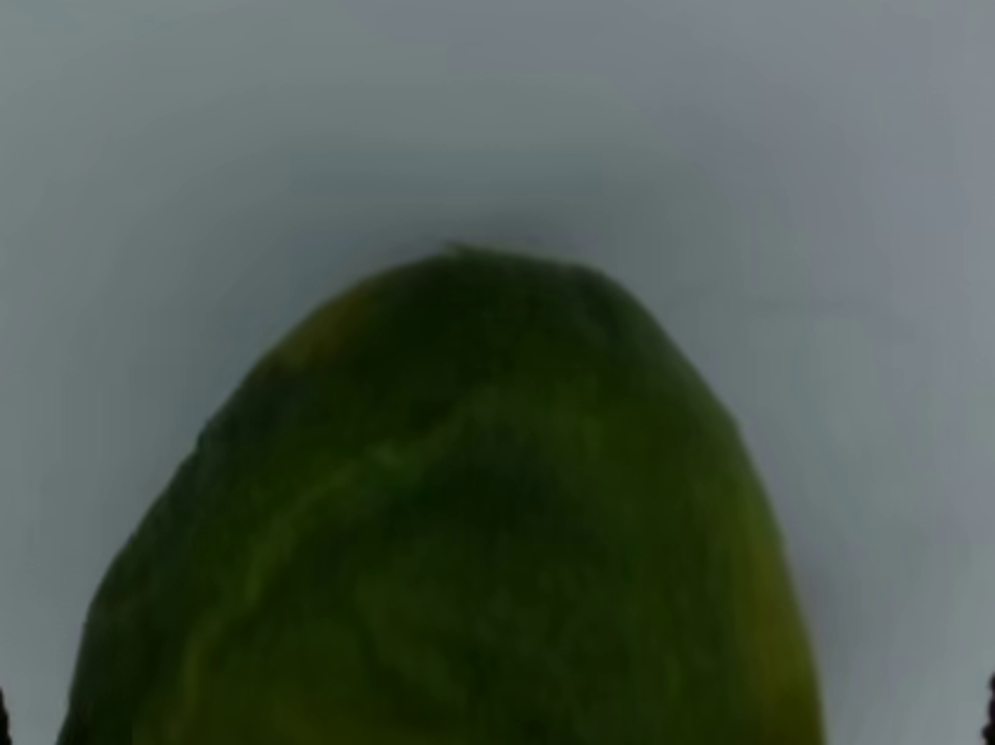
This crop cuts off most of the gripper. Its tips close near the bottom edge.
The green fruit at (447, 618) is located 3.0 centimeters from the end effector's fingertips.
